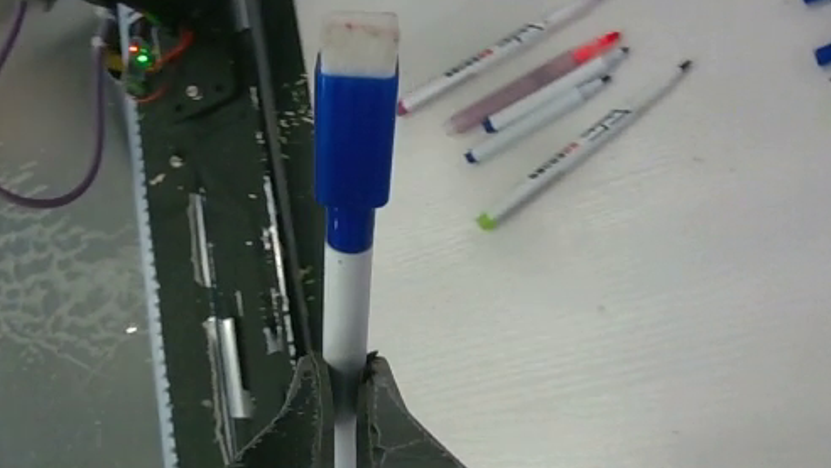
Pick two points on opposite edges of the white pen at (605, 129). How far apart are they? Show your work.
Real span: about 13.4 cm
Opposite edges: (480, 225), (691, 64)
Apparent span = sqrt((691 - 480)^2 + (225 - 64)^2) = 265 px
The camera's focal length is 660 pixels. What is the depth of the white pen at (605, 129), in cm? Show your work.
Distance from the camera = focal length * real span / apparent span = 660 * 13.4 / 265 = 33.4 cm
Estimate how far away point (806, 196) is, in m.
0.304
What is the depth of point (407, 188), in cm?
40.8
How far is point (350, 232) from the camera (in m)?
0.117
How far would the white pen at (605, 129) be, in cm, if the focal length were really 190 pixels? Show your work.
Distance from the camera = focal length * real span / apparent span = 190 * 13.4 / 265 = 9.6 cm
